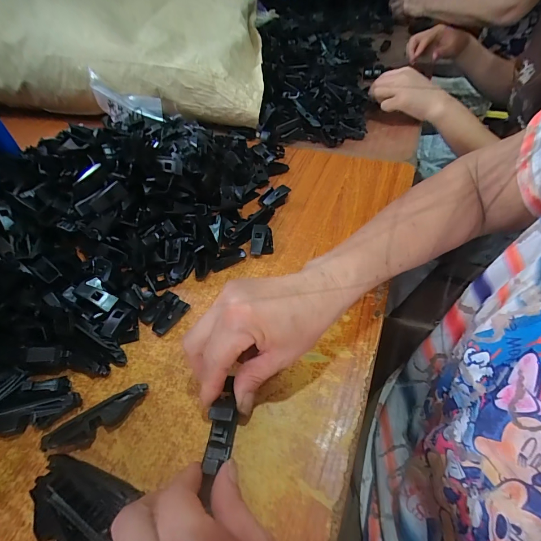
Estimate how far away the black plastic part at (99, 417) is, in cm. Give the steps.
Edges: (42, 450), (148, 388)
Actual span ≈ 9.9 cm
Span in pixels = sqrt((148 - 42)^2 + (450 - 388)^2) = 123 px
Focal length ≈ 320 px
Depth = focal length * actual span / span in pixels = 320 * 9.9 / 123 = 25.8 cm
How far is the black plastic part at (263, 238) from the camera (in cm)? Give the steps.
Edges: (259, 224), (259, 256)
Actual span ≈ 3.9 cm
Span in pixels = 256 - 224 = 32 px
Depth = focal length * actual span / span in pixels = 320 * 3.9 / 32 = 39.0 cm
